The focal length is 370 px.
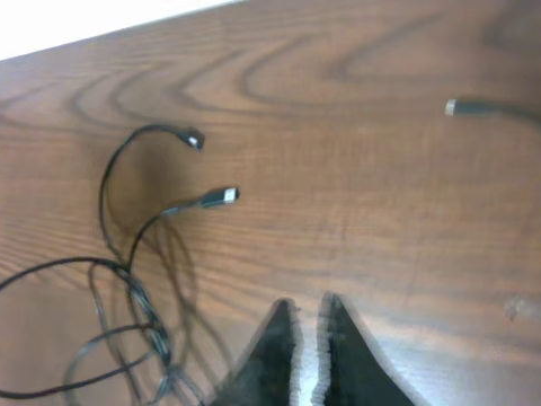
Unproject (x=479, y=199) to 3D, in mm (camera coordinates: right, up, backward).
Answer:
(163, 3, -271)

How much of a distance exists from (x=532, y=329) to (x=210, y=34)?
428 millimetres

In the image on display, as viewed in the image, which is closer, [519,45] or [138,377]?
[519,45]

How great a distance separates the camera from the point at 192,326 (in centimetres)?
38.9

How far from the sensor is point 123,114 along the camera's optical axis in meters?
0.486

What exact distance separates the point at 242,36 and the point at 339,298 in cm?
29.7

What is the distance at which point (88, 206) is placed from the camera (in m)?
0.496

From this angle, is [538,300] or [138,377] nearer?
[538,300]

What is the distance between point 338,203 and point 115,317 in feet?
0.989

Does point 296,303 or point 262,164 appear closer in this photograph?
point 296,303

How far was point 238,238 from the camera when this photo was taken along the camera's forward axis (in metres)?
0.375

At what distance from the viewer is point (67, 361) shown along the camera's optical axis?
1.563 feet

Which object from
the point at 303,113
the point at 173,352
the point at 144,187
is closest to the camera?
the point at 303,113

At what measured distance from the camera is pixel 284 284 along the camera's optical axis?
34.4 centimetres

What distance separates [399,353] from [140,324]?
0.286 meters

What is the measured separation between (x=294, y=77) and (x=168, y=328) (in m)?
0.297

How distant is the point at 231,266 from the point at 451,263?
20.7 centimetres

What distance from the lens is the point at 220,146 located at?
40.2 centimetres

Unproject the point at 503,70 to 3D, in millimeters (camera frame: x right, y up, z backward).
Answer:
(185, 106, -274)

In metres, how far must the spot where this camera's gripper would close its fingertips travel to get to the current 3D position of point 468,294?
0.227

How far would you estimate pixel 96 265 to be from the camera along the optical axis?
473mm

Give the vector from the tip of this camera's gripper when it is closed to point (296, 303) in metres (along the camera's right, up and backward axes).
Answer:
(0.017, -0.058, -0.240)

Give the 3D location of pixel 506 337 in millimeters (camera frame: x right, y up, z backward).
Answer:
(172, -98, -251)

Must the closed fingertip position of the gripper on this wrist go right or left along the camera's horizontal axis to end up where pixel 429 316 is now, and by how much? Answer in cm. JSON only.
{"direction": "right", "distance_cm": 11.8}

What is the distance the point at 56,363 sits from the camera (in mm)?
485

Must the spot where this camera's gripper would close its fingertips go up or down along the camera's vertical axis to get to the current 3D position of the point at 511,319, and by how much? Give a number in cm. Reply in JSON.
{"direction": "down", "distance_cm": 5.1}

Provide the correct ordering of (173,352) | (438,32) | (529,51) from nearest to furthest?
1. (529,51)
2. (438,32)
3. (173,352)
